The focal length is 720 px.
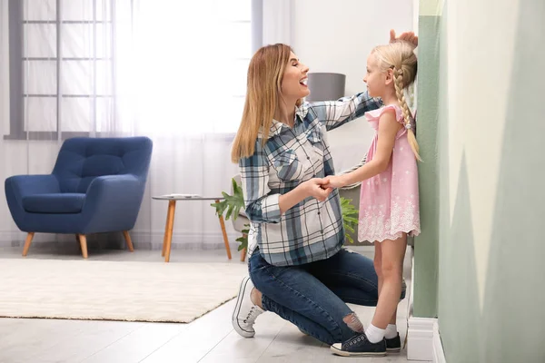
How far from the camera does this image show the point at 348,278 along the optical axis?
2301 mm

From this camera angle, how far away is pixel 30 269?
424 centimetres

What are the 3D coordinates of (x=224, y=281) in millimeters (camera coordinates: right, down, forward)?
(-250, 525, 3785)

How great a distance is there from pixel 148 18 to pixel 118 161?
118 cm

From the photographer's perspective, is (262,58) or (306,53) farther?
(306,53)

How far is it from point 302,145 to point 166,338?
0.80m

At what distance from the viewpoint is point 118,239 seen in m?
5.85

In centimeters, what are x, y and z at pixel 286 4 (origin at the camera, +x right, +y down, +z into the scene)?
(11, -137, 561)

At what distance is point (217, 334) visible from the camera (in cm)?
249

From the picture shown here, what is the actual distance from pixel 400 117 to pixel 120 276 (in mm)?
2389

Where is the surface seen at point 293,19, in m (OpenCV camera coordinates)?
(0.17, -1.27, 5.65)

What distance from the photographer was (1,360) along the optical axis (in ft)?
6.98

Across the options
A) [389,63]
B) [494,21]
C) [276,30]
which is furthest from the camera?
[276,30]

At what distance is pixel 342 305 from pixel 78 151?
3.96m

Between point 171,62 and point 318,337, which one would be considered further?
point 171,62

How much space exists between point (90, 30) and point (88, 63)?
10.3 inches

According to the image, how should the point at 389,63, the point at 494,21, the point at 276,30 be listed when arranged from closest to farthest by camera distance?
the point at 494,21, the point at 389,63, the point at 276,30

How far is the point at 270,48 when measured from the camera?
227cm

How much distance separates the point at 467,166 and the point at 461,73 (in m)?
0.17

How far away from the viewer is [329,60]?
5605 millimetres

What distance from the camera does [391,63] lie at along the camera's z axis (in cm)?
212

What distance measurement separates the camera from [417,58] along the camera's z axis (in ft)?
6.93
